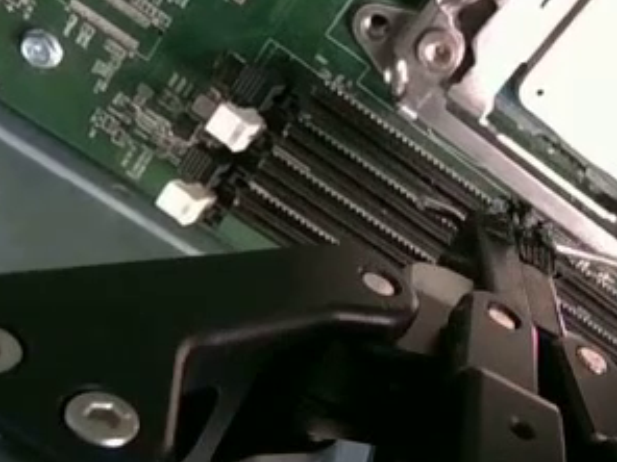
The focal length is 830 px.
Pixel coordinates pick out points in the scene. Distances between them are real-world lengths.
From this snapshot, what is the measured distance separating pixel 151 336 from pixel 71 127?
0.115 m

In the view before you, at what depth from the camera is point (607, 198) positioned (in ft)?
0.576

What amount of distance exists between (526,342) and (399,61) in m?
0.075

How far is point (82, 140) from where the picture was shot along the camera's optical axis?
0.193m

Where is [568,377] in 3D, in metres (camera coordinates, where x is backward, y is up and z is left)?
(-0.113, -0.021, -0.037)

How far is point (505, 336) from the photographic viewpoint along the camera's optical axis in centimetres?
11.3

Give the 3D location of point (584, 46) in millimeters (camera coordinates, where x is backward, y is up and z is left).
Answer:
(-157, 36, -54)

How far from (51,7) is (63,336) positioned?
116 mm

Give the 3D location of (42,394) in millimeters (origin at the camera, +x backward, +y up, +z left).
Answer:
(-75, -14, 23)

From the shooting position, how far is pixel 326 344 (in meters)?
0.106

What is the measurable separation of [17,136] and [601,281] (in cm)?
13.4

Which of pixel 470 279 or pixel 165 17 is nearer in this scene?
pixel 470 279

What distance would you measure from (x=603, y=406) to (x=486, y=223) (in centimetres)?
4.9

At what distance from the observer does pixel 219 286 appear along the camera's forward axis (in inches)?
3.92

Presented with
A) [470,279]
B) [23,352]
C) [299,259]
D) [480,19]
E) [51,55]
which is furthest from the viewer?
[51,55]

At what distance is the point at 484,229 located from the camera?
0.481ft

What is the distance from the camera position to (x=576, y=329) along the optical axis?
19.3cm

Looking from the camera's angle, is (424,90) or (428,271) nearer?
(428,271)

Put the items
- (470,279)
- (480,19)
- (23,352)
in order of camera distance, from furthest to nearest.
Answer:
(480,19) > (470,279) > (23,352)

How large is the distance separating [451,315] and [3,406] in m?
0.067

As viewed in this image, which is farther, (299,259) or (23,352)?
(299,259)

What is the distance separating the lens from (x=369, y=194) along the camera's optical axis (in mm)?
185

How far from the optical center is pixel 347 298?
0.349 ft
